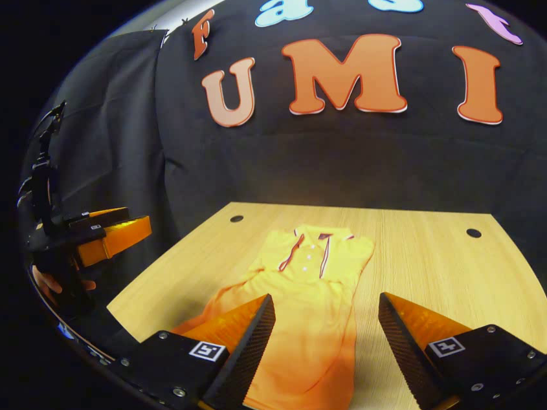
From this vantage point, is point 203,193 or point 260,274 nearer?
point 260,274

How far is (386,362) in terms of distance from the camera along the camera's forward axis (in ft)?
0.605

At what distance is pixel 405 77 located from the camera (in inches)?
15.22

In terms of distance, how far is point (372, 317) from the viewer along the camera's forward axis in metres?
0.279

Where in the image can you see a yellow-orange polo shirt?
(309, 297)

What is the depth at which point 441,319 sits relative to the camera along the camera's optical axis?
0.070 metres

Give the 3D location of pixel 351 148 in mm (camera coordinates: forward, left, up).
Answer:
(595, -238, 205)

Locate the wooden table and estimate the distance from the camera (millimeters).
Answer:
(435,264), 346 millimeters

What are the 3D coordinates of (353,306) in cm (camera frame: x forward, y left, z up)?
(31.4, -13.4, -21.1)

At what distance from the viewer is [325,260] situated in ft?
1.505

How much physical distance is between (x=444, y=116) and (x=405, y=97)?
0.132 metres

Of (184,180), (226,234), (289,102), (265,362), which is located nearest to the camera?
(265,362)

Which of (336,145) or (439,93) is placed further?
(336,145)

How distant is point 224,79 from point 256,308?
32.65 inches

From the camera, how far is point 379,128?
51.6 cm

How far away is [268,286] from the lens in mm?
411

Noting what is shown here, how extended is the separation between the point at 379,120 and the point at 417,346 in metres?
0.619

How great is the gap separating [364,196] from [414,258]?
333 millimetres

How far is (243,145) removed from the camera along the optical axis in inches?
30.65
